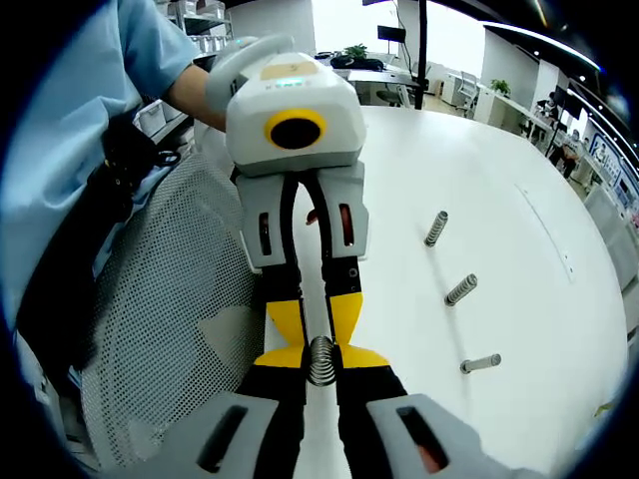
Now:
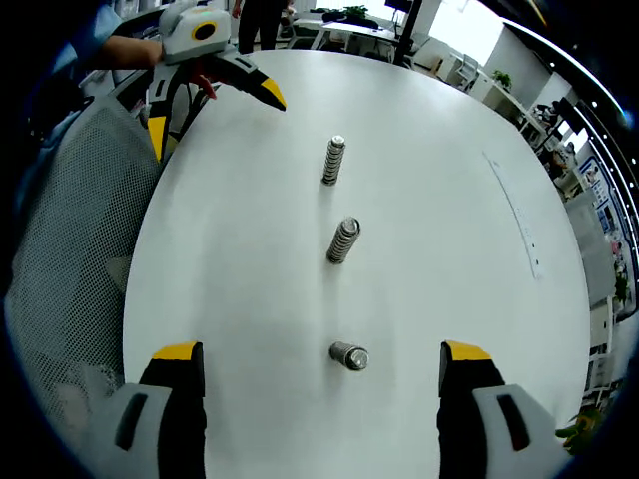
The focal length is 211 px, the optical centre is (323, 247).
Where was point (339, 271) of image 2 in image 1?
[455, 310]
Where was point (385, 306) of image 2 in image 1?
[486, 327]
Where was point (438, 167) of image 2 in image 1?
[490, 210]
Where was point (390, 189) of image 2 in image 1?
[467, 240]
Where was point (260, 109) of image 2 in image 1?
hidden
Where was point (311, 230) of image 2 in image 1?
[429, 284]
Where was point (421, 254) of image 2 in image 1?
[498, 285]
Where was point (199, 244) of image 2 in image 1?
hidden
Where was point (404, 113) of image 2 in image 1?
[451, 164]
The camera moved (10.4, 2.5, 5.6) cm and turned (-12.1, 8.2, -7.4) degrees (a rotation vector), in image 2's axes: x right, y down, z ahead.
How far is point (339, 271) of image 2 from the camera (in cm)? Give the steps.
In image 1: (455, 310)
Lens distortion: too large to triangulate
Estimated depth: about 18.5 cm
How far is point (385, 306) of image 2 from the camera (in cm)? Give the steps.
In image 1: (486, 327)
Lens distortion: too large to triangulate
Estimated depth: about 17.7 cm
